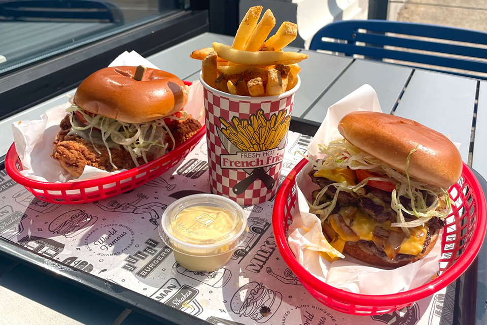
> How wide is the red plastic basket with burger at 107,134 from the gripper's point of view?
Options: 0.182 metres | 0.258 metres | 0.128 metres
0.128 metres
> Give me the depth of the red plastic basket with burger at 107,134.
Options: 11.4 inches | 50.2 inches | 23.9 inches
23.9 inches
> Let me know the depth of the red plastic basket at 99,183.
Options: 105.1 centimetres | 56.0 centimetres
56.0 centimetres
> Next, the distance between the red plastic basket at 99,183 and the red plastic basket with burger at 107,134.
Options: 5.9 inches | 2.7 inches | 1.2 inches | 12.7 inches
2.7 inches
